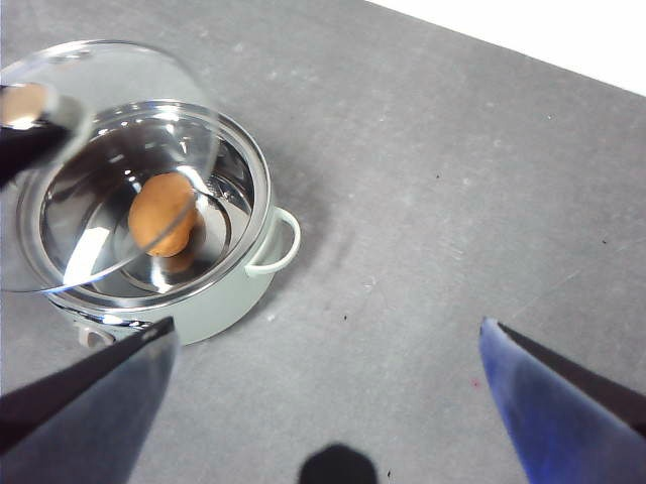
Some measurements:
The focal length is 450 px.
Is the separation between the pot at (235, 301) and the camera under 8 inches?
No.

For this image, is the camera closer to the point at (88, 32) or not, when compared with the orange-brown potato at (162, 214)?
No.

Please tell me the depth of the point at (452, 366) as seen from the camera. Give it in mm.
It's about 503 millimetres away.

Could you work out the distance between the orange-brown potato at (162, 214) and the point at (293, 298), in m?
Close to 0.17 metres.

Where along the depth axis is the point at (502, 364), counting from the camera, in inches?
That's 5 inches.

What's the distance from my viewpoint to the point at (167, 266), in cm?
Somewhere near 49 centimetres.

